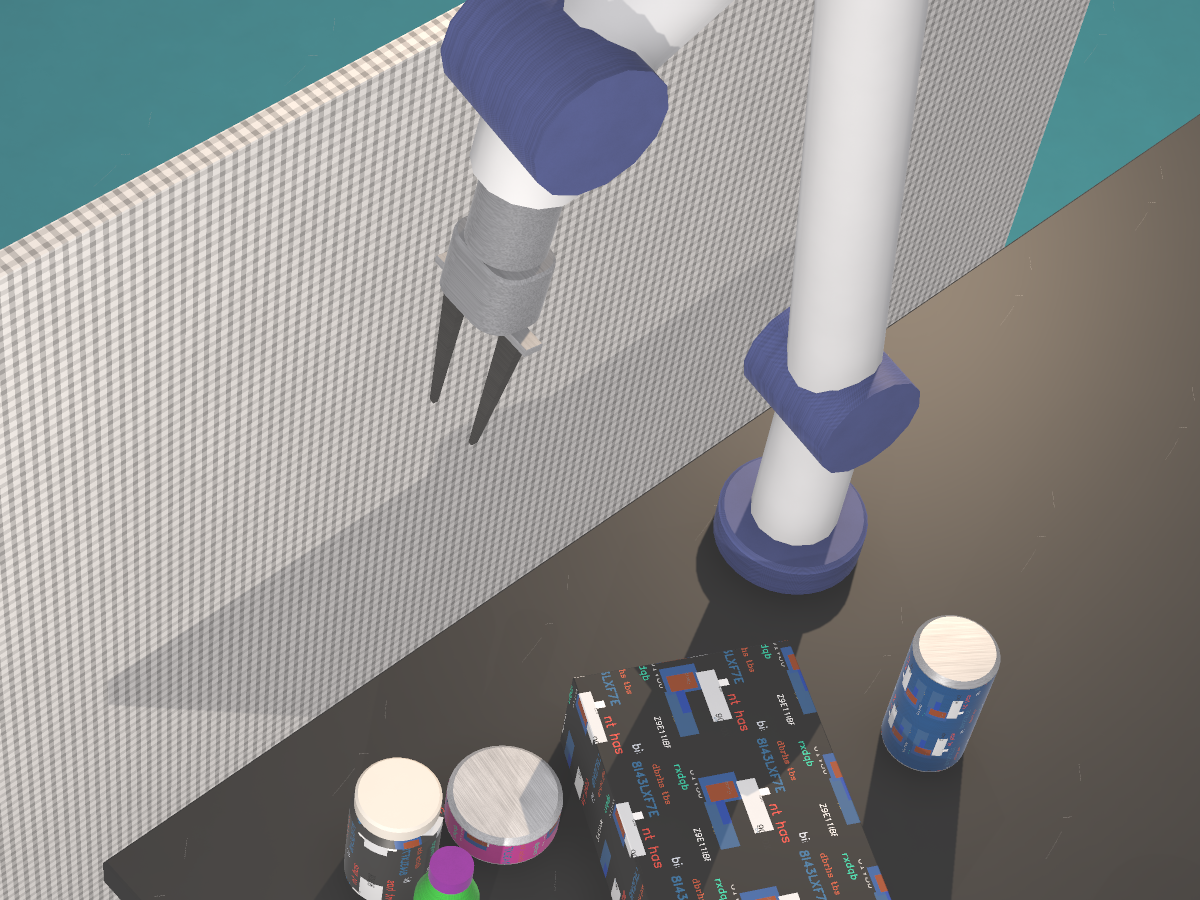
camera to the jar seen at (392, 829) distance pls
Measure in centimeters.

That's 189 cm.

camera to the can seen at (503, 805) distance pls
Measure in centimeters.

That's 200 cm.

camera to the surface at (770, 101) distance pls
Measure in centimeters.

That's 243 cm.

